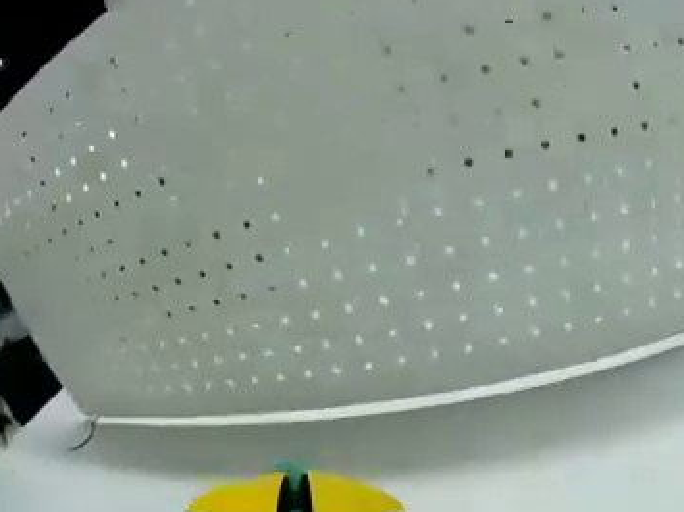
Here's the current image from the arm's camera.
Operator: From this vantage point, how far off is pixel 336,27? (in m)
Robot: 0.218 metres
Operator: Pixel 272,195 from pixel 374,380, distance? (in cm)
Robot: 16.4 centimetres
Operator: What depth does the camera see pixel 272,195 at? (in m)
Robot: 0.268 metres
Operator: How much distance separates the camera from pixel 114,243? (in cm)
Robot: 30.7 centimetres
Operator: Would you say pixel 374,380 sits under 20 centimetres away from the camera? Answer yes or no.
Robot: no
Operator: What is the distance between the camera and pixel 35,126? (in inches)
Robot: 10.7 inches
